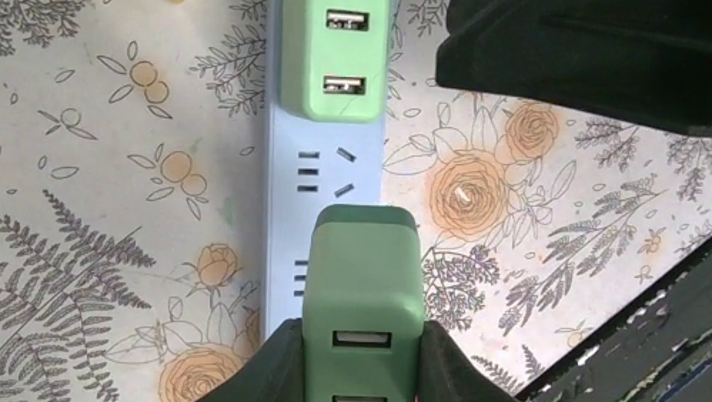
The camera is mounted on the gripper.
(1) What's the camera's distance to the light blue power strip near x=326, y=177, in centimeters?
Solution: Approximately 23.5 cm.
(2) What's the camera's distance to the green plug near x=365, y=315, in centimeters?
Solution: Approximately 12.5 cm.
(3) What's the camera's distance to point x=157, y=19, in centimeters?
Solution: Approximately 23.5 cm.
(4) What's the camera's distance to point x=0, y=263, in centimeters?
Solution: Approximately 23.8 cm.
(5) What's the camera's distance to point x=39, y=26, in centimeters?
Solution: Approximately 22.6 cm.
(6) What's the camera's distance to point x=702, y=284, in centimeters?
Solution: Approximately 32.9 cm.
